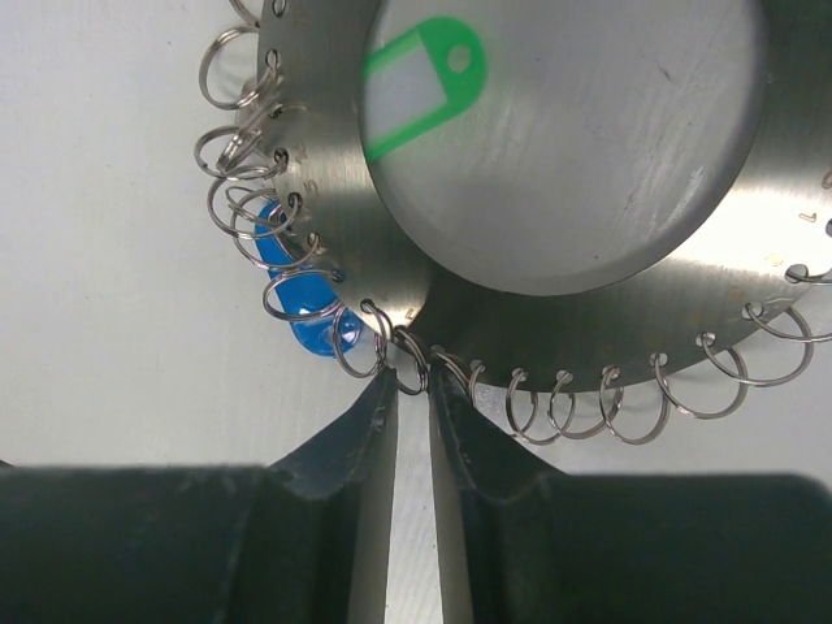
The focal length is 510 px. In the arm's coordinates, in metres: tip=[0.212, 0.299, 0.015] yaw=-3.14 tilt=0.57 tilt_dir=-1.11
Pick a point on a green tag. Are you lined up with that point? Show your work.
Green tag: pixel (455, 48)
Where the gripper would land: (417, 372)
Error right in the image ≈ 0.010 m
Error up in the image ≈ 0.087 m
Image right, in the arm's axes = (cos(yaw), sin(yaw)) = (cos(-3.14), sin(-3.14)) = (-1.000, -0.002)
Image up, in the arm's axes = (-sin(yaw), cos(yaw)) = (0.002, -1.000)
Move = error right * image right + error up * image up = 0.010 * (-1.000, -0.002) + 0.087 * (0.002, -1.000) = (-0.010, -0.087) m
Goal = tip + move = (0.212, 0.299) + (-0.010, -0.087) = (0.202, 0.212) m
Distance to move = sqrt((-0.010)^2 + (-0.087)^2) = 0.088 m
Lined up (within 0.02 m)? 0.088 >= 0.02, so no
